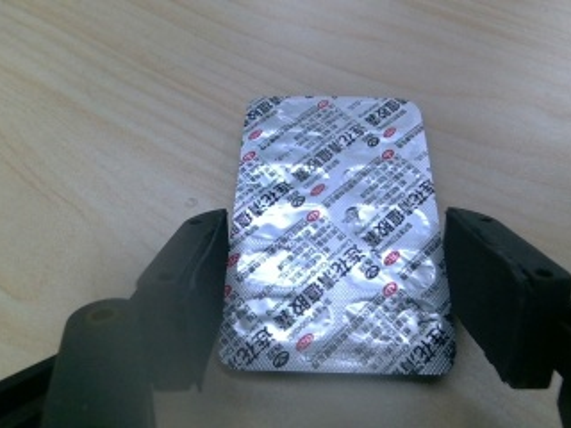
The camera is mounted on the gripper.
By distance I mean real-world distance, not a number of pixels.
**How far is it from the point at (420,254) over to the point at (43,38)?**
~17.8 cm

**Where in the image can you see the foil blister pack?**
(336,234)

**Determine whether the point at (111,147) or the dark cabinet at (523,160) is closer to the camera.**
I can't find the dark cabinet in this picture.

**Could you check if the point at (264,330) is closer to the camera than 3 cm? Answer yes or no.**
No

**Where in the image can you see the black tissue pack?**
This photo doesn't show any black tissue pack.

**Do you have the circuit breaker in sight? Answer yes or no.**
No

